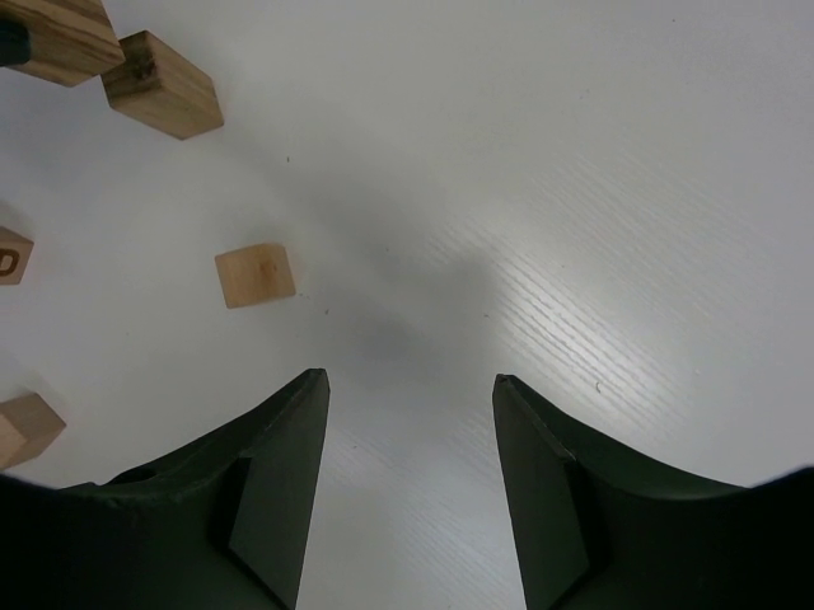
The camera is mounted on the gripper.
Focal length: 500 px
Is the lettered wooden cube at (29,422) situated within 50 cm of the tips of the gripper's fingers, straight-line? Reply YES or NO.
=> YES
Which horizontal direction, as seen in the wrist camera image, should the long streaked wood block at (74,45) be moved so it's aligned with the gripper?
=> Right
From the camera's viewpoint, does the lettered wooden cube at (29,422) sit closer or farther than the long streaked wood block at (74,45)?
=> Farther
